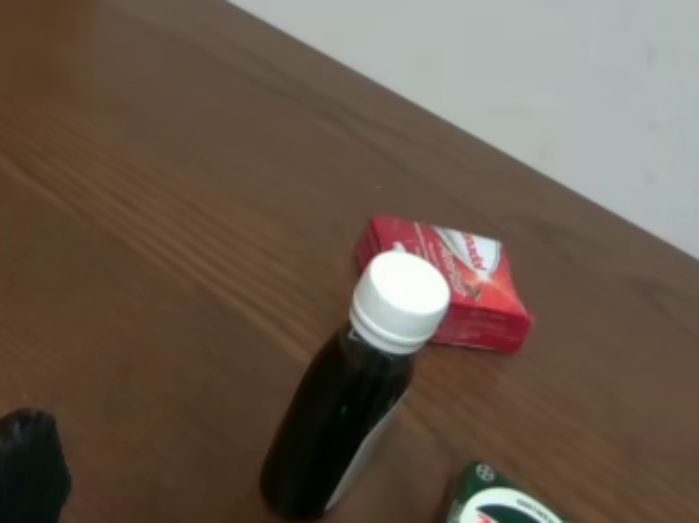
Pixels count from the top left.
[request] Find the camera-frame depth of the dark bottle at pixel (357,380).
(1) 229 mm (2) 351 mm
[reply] 1
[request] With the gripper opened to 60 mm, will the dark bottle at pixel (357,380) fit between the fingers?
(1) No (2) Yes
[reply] 2
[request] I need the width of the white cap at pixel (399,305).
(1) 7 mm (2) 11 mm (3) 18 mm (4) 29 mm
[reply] 4
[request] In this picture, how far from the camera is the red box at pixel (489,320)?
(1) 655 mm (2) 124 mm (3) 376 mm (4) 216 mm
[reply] 3
